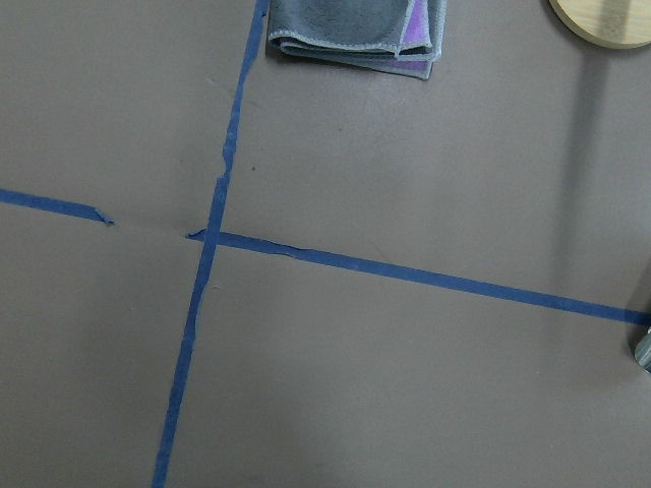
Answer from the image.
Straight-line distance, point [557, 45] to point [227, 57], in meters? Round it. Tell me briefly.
I'd say 0.27 meters.
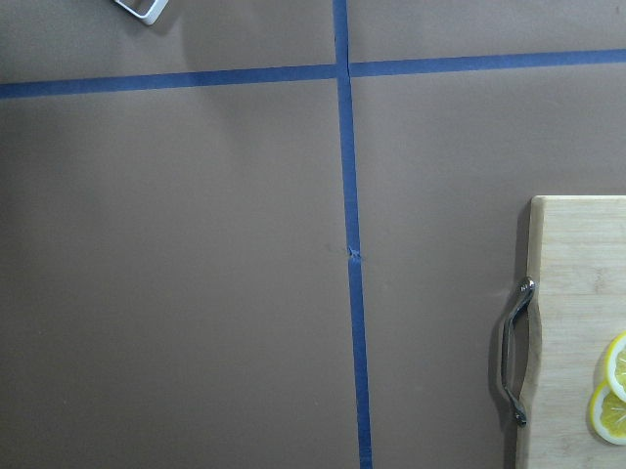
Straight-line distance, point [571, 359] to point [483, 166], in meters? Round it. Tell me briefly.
I'd say 0.16 meters.
